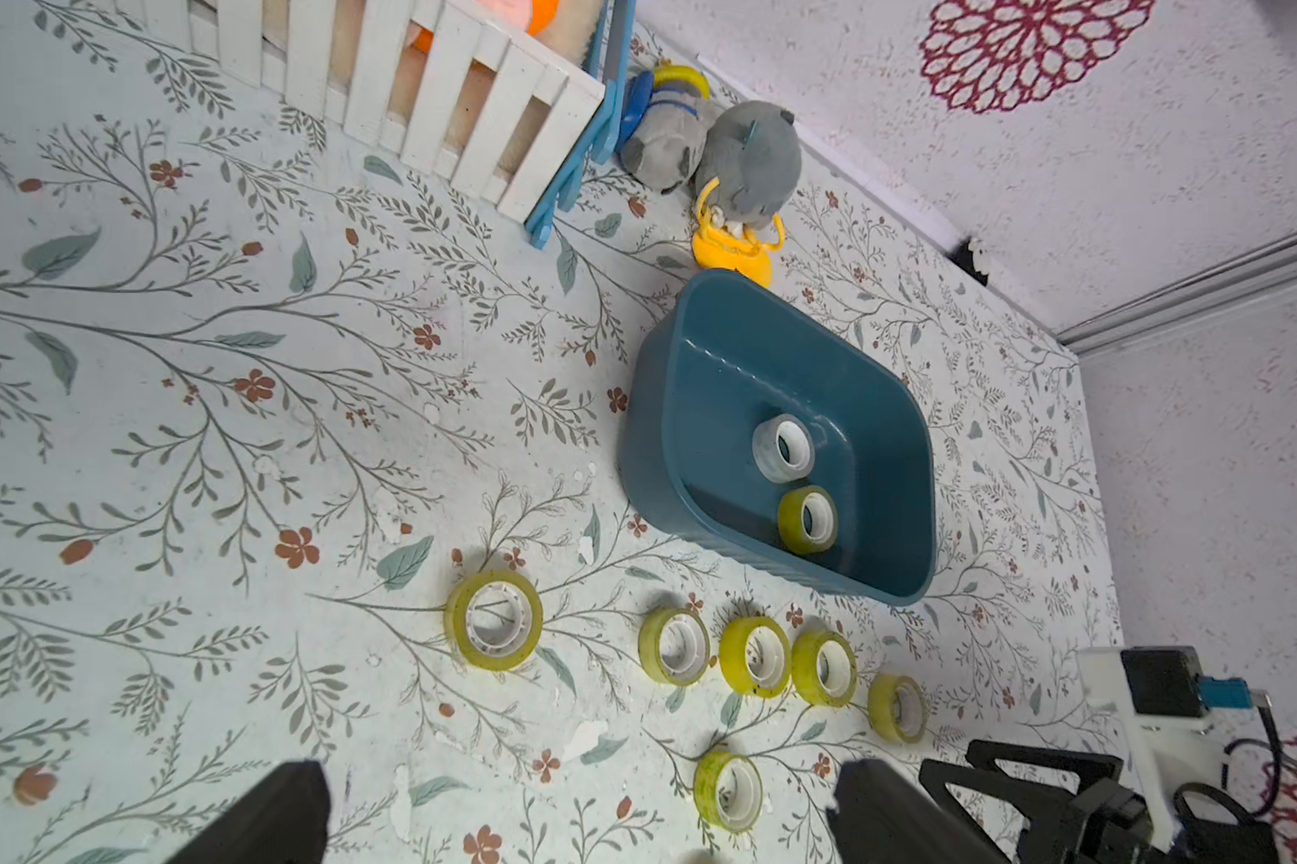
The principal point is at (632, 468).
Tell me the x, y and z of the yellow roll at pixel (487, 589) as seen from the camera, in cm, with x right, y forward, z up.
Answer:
(-5.8, 30.0, -5.9)
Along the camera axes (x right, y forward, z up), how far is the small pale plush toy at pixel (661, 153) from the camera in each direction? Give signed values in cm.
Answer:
(4.7, 40.6, 21.3)
